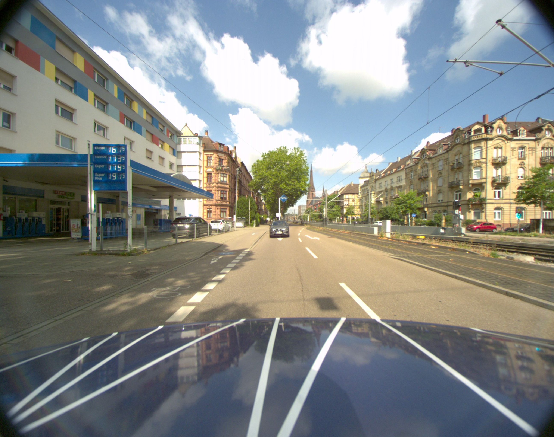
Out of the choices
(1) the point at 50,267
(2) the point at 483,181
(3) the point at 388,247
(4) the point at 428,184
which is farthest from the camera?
(4) the point at 428,184

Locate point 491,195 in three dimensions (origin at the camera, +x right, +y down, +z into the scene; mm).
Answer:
(38035, -4495, 34702)

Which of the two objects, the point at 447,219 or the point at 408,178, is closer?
the point at 447,219

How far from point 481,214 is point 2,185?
60.0 metres

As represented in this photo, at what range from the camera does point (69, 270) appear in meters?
5.90

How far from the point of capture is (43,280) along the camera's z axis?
5.08 meters

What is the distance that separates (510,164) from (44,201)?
64656mm

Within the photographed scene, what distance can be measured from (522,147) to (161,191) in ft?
193

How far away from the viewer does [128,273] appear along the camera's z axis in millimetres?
6015

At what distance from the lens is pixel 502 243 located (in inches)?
544

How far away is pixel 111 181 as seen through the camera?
756cm

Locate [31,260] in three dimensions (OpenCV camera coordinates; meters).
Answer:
(-8.98, 1.46, 7.08)

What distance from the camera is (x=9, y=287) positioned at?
4.59m

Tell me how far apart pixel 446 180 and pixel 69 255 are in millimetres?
56150

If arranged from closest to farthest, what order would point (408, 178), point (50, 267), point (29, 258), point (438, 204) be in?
point (50, 267)
point (29, 258)
point (438, 204)
point (408, 178)

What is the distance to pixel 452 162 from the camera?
39.6 metres

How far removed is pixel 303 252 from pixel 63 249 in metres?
12.7

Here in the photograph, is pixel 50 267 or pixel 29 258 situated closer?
pixel 50 267

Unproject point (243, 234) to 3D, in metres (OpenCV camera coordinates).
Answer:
(-3.56, 1.46, 20.37)

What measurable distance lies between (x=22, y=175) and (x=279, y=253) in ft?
56.7

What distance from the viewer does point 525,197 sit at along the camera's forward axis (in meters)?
19.9

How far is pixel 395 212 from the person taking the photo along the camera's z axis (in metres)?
51.1

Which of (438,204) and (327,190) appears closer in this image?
(327,190)
